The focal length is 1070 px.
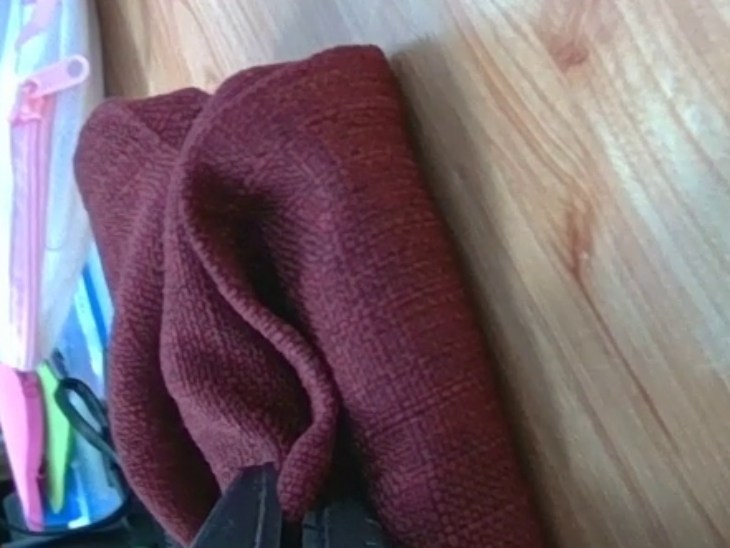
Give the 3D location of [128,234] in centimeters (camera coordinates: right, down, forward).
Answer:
(-3.5, -0.6, 15.6)

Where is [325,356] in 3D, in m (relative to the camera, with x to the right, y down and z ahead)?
(-0.005, 0.011, 0.135)

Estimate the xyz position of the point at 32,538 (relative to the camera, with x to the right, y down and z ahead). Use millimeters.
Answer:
(-128, 102, 396)

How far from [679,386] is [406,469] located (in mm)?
39

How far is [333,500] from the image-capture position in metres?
0.124

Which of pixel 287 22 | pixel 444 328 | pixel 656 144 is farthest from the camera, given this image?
pixel 287 22

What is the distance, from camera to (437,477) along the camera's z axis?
0.127 m

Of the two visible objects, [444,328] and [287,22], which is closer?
[444,328]

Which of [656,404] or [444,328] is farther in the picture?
[444,328]

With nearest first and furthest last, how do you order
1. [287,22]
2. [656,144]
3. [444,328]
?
1. [656,144]
2. [444,328]
3. [287,22]

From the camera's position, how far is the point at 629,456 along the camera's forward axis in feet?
0.358

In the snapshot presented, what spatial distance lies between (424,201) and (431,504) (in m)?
0.038

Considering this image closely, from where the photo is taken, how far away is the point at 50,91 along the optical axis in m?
0.305

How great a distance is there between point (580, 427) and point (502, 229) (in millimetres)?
25

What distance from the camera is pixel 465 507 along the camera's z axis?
12.7 cm

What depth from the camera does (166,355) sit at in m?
0.144

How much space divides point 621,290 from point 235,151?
58 millimetres

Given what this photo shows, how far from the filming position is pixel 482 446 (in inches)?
5.04

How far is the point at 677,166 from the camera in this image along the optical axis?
9.5cm

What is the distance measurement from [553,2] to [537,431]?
1.91 inches

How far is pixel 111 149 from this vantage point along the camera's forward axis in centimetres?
15.9
